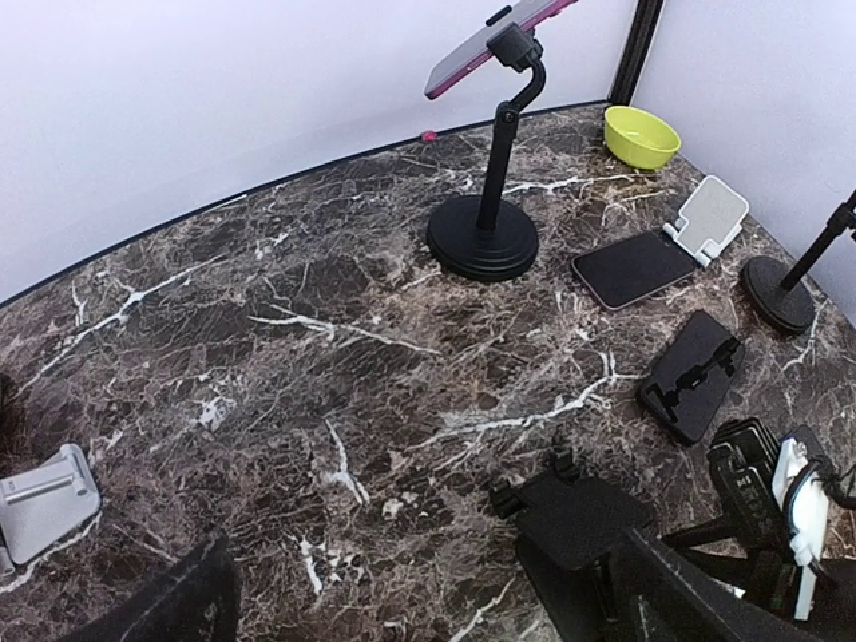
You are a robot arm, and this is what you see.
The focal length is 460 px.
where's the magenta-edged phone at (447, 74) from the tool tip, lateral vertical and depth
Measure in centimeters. 1.8 right / 12.9 up / 28.0 forward
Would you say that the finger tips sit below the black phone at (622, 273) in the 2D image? yes
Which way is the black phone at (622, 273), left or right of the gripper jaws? right
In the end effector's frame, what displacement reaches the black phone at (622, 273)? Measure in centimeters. 20.2 right / 4.2 down / 35.1 forward
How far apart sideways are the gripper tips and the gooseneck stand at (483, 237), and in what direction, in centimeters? 5.9 right
